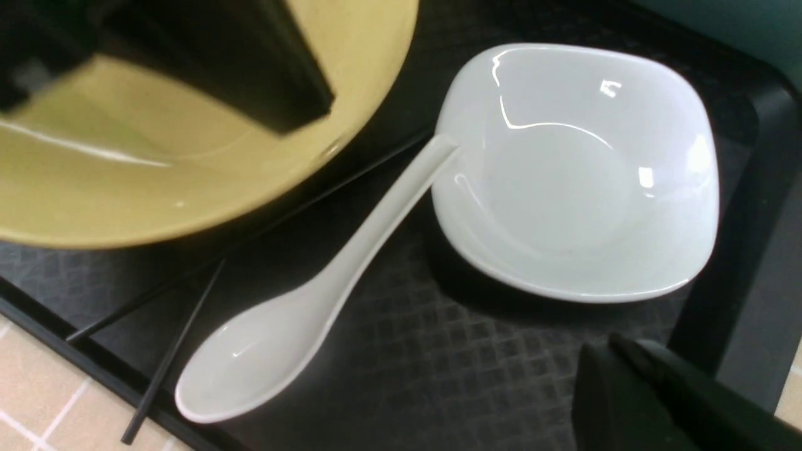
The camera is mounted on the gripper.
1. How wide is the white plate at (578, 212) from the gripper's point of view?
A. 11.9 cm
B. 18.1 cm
A
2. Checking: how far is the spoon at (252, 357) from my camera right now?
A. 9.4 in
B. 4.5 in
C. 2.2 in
A
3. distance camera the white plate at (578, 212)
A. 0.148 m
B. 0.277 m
B
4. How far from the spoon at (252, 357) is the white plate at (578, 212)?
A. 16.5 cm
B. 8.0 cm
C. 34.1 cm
A
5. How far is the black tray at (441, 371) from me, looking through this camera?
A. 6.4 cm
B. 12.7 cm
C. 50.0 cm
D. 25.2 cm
D
